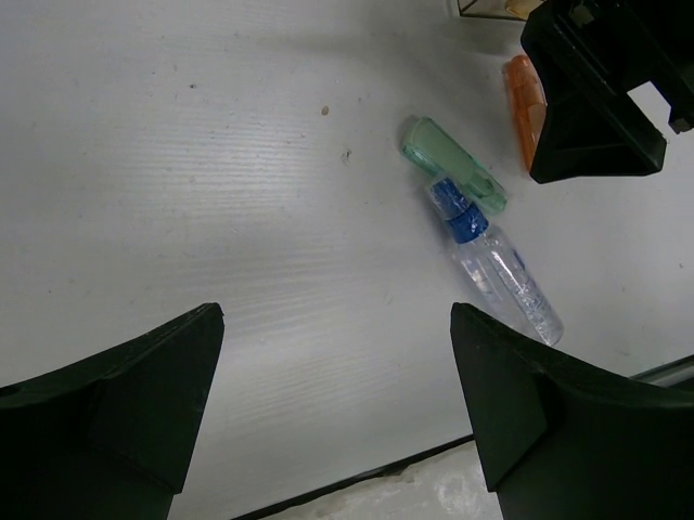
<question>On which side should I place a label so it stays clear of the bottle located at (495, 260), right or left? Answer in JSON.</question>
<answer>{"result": "left"}</answer>
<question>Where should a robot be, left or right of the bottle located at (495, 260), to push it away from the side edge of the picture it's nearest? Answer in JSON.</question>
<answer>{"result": "right"}</answer>
